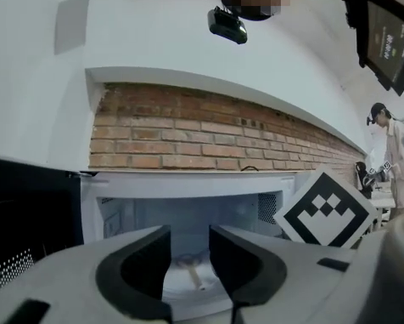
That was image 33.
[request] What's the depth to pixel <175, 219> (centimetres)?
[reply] Around 39.4 centimeters.
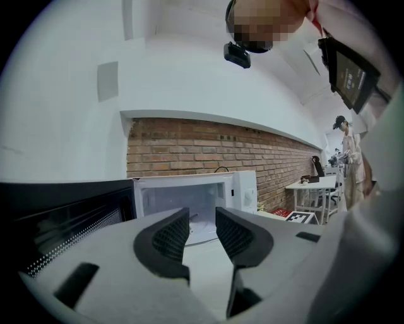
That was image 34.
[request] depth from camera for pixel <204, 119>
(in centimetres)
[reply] Around 69.9 centimeters.
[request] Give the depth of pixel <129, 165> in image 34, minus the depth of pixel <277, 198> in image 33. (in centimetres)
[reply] 34.2 centimeters.
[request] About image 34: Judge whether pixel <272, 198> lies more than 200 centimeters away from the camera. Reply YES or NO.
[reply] NO.
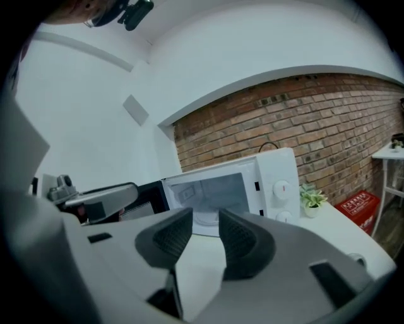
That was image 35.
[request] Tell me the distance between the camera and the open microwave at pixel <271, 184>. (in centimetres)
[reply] Around 16.8 centimeters.
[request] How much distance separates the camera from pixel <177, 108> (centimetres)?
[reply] Around 58.2 centimeters.
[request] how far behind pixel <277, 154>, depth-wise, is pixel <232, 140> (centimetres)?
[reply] Around 42.7 centimeters.
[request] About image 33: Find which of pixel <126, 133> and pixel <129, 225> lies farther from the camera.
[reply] Pixel <126, 133>.
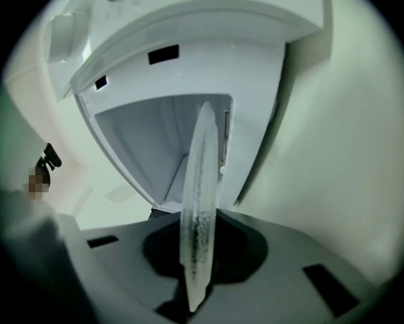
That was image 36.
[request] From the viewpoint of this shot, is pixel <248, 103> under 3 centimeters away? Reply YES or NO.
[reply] NO.
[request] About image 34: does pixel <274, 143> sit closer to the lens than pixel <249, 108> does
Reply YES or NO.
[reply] NO.
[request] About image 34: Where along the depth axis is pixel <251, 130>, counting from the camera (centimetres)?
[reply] Around 92.9 centimeters.
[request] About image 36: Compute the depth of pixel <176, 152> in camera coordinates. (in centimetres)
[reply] Around 36.7 centimeters.
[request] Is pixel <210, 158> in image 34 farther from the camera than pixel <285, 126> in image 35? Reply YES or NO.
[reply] YES.
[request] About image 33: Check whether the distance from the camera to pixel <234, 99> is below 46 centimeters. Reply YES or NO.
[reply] NO.
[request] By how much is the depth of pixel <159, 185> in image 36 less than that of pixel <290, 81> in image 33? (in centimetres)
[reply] 40.7 centimeters.
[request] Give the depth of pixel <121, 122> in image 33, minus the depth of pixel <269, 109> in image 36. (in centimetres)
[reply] 41.2 centimeters.
